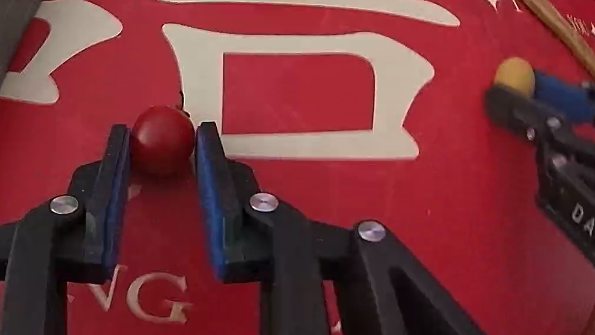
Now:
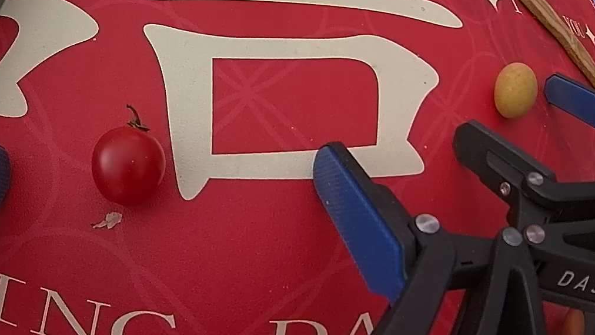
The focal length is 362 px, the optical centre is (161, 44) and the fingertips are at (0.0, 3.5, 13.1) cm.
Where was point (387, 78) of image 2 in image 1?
[384, 71]
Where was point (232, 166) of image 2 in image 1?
[240, 146]
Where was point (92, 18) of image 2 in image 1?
[116, 19]
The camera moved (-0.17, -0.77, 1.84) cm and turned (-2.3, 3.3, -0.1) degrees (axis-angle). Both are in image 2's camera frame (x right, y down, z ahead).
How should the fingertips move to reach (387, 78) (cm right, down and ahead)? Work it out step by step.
Same point in image 1: (384, 71)
Lens distortion: large, but it mostly cancels out here
With the camera's turn undone = (384, 71) rotated by (2.3, -3.3, 0.1) degrees = (356, 56)
Shift in x = 356 - 387 = -31 px
Pixels from centre = 356 - 161 = 195 px
Depth = (focal length · move right - pixels from centre · move ahead) / shift = (362 · (-0.17) - 195 · 1.84) / (-31) = (-61.54 - 358.8) / (-31) = -420.34 / (-31) = 13.6 cm
Right of the camera ≈ 10.0 cm
Down from the camera ≈ 1.5 cm
From the fingertips = (right, down, depth) - fingertips = (10.0, 1.5, 13.6) - (0.0, 3.5, 13.1) = (10.0, -2.0, 0.5) cm
Between the fingers? no
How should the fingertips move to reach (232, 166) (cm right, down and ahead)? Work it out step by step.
Same point in image 1: (240, 146)
Lens distortion: small
With the camera's turn undone = (240, 146) rotated by (2.3, -3.3, 0.1) degrees = (218, 130)
Shift in y = 130 - 166 = -36 px
Pixels from centre = 130 - 44 = 86 px
Depth = (focal length · move down - pixels from centre · move ahead) / shift = (362 · (-0.77) - 86 · 1.84) / (-36) = (-278.74 - 158.24) / (-36) = -436.98 / (-36) = 12.1 cm
Right of the camera ≈ 2.5 cm
Down from the camera ≈ 4.3 cm
From the fingertips = (right, down, depth) - fingertips = (2.5, 4.3, 12.1) - (0.0, 3.5, 13.1) = (2.5, 0.8, -1.0) cm
Between the fingers? maybe
